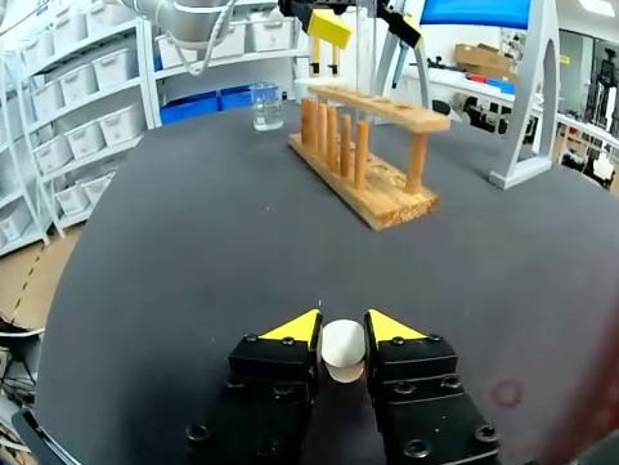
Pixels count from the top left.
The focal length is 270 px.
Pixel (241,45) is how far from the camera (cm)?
Roughly 142.4 centimetres.
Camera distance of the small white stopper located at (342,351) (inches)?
Roughly 3.7 inches.
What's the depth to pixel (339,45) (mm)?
Roughly 186 millimetres.
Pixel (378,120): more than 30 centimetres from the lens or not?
Yep.
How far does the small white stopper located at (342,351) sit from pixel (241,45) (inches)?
Roughly 74.0 inches.
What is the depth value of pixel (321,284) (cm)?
Roughly 17.1 centimetres.
